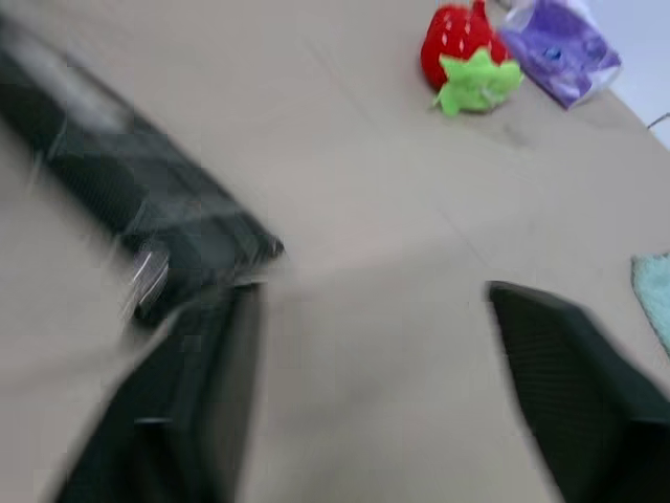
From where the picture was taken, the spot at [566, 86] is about 17.2 inches away.
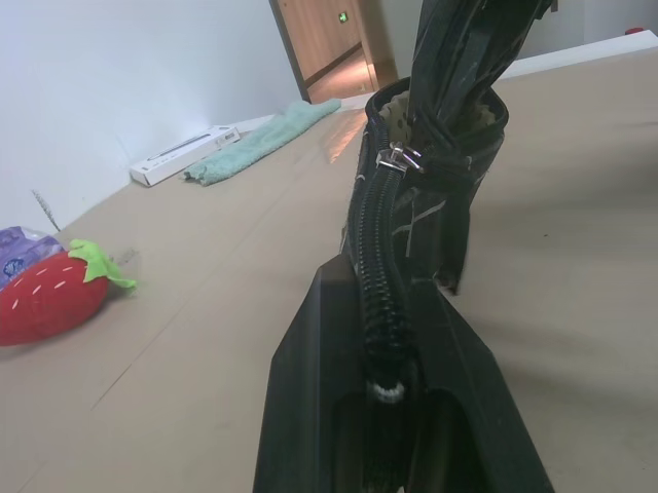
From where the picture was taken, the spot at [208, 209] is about 18.8 inches away.
